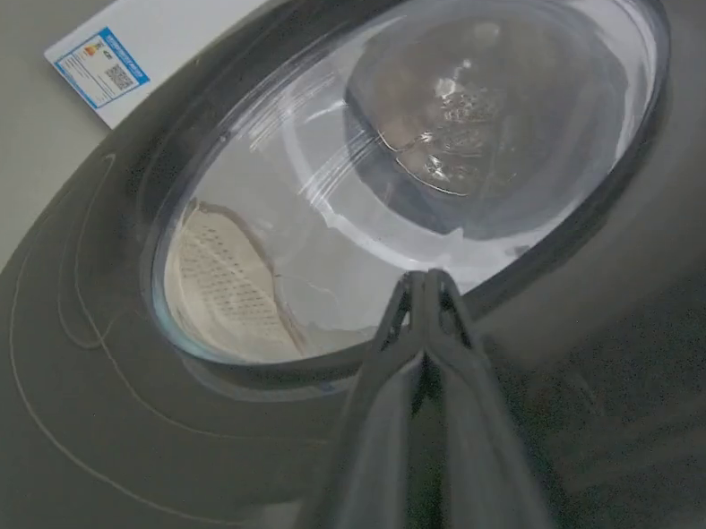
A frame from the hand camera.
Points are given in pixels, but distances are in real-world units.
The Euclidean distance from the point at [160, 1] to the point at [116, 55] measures 0.103 metres.
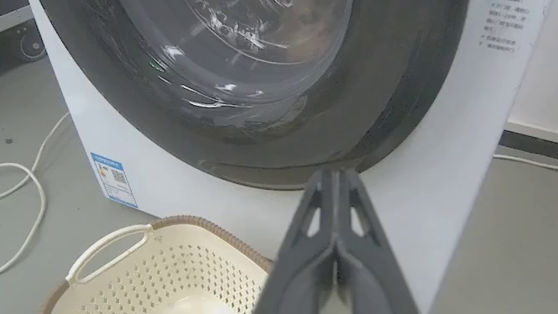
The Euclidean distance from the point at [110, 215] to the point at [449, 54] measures 0.704 metres.
